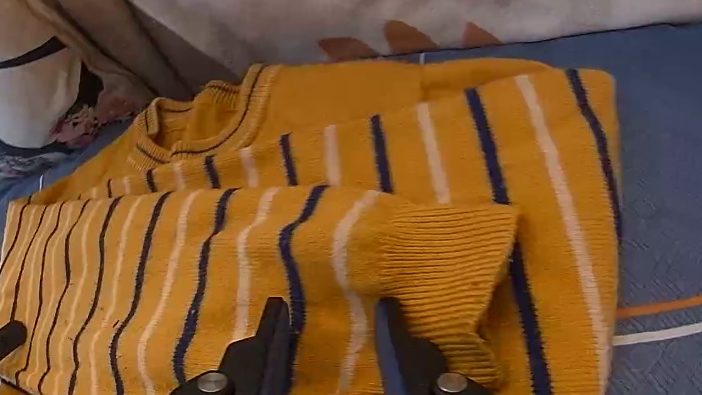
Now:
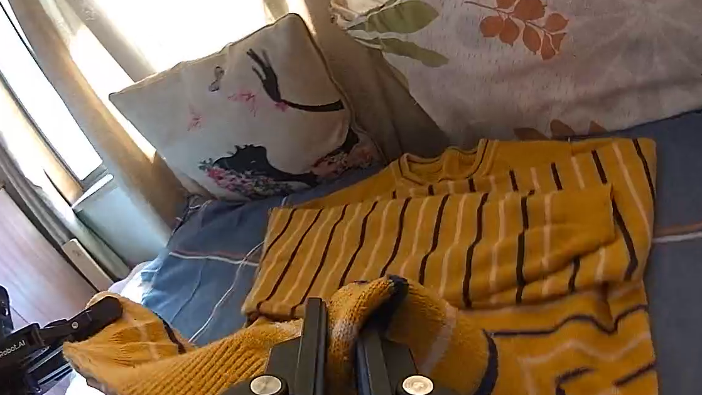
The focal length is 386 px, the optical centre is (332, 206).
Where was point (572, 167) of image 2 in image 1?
[420, 129]
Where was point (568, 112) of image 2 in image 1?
[417, 7]
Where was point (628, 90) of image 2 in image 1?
out of view
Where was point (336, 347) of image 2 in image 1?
on the gripper
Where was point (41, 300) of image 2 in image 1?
out of view
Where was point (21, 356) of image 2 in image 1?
moved
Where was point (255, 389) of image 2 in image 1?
on the gripper
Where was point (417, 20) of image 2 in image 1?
out of view
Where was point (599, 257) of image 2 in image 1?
out of view
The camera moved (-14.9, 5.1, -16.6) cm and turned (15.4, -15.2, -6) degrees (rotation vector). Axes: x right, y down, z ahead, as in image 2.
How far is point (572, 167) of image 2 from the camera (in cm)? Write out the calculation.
Same point in image 1: (420, 129)
Lens distortion: too large to triangulate
Depth ≈ 30.8 cm
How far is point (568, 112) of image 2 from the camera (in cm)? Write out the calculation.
Same point in image 1: (417, 7)
Lens distortion: too large to triangulate
Depth ≈ 34.9 cm
